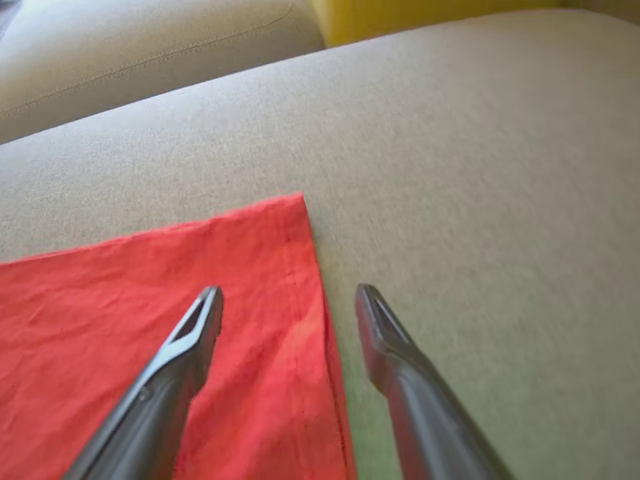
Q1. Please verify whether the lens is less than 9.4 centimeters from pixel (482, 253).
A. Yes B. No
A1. B.

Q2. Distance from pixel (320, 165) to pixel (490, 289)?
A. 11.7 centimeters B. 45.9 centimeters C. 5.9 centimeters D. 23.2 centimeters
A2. A.

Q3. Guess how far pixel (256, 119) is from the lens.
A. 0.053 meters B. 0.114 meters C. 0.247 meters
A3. C.

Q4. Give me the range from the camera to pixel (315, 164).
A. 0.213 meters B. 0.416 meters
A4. A.

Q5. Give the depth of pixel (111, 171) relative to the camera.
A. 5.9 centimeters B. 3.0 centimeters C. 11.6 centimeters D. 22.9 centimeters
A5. D.

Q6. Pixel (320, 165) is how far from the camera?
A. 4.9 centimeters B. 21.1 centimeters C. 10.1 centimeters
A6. B.

